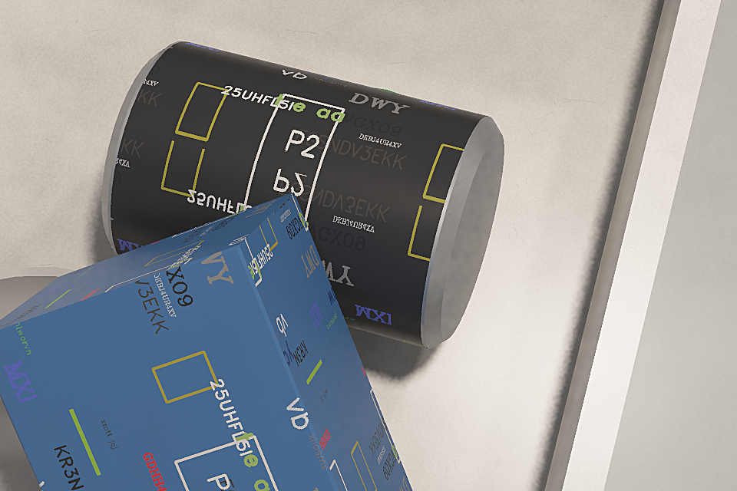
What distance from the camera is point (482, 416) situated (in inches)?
22.79

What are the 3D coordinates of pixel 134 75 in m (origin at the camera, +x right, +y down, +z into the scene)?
(-0.083, -0.060, 0.602)

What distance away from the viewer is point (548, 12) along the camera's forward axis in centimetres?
60.2

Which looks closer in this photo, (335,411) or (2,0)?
(335,411)

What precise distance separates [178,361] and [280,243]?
0.047 meters

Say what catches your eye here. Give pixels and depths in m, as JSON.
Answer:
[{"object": "can", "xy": [342, 164], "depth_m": 0.496}]

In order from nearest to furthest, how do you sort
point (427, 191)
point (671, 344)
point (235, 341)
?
point (235, 341)
point (427, 191)
point (671, 344)

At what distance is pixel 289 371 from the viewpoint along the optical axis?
43.6cm

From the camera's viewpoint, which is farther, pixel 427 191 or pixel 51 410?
pixel 427 191

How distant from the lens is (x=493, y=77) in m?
0.598

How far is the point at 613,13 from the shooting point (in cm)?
60.1

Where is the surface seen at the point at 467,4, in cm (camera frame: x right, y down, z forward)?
(3.5, -8.6, 60.3)

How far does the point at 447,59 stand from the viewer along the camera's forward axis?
1.968 ft

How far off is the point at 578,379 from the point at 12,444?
0.193 metres

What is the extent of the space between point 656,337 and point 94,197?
201mm

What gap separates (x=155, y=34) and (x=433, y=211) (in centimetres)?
16.3

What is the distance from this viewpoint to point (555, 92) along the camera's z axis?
23.50 inches

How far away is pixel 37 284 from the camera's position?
558 millimetres
